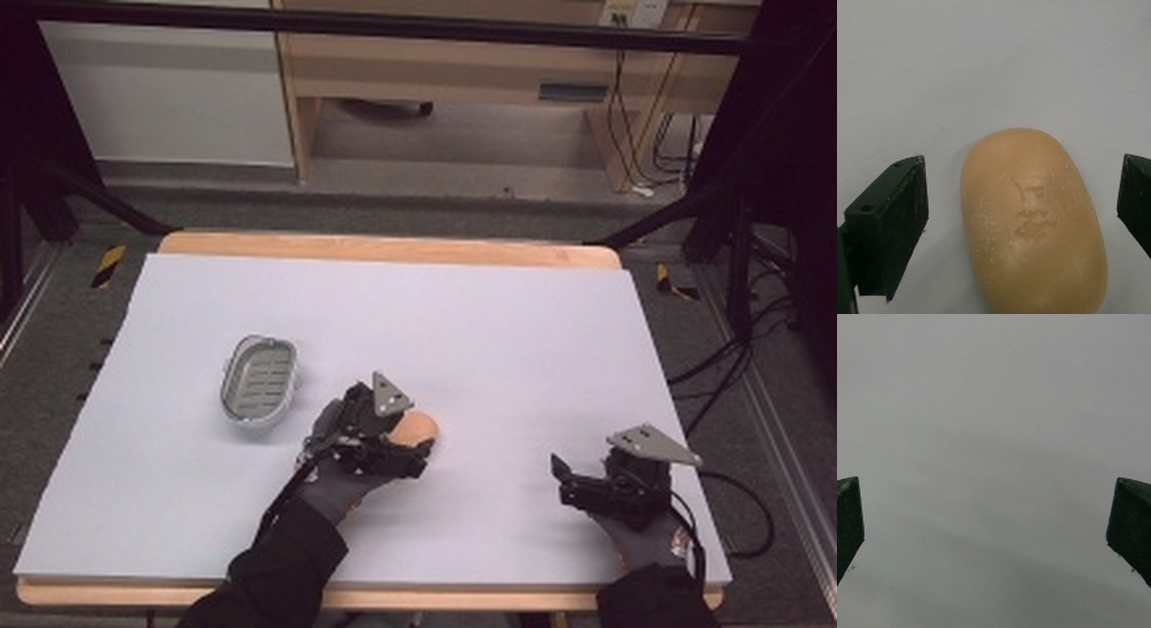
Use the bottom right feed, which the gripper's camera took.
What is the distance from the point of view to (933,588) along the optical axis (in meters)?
0.122

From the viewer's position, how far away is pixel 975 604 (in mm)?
120

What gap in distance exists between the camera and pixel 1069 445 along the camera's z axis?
181mm

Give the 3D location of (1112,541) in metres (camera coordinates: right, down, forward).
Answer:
(0.038, 0.023, 0.096)

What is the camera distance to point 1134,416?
7.98 inches

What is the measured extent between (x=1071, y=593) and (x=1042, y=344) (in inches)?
8.05

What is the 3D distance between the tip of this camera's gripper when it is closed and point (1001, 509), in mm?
39

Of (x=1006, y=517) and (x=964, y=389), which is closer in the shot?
(x=1006, y=517)

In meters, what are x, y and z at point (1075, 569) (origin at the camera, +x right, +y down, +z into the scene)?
(0.037, 0.045, 0.134)

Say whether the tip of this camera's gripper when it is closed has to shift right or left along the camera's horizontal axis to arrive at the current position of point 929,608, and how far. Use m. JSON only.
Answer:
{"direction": "left", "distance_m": 0.022}

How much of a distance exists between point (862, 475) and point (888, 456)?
0.75 inches

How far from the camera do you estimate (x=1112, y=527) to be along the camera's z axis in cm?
9.6

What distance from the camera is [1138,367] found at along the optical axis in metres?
0.241

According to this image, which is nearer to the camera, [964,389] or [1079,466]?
[1079,466]

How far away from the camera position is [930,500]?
0.148 m

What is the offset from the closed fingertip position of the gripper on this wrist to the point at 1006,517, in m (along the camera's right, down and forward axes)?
(0.011, 0.015, 0.034)

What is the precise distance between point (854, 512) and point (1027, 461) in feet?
0.353

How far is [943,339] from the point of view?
0.811 feet

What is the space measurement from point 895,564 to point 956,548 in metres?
0.029

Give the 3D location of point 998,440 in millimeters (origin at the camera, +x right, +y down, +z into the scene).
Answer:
(2, -19, 178)

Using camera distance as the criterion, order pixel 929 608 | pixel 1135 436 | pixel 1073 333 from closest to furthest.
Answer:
pixel 929 608 < pixel 1135 436 < pixel 1073 333

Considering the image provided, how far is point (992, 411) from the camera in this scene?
0.194 meters

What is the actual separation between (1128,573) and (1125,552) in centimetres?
5.4

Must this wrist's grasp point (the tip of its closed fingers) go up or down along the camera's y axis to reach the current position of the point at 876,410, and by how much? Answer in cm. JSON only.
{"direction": "up", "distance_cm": 5.0}

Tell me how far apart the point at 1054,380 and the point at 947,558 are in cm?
15.7

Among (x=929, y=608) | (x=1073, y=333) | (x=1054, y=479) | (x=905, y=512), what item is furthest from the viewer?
(x=1073, y=333)

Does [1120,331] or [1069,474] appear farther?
[1120,331]
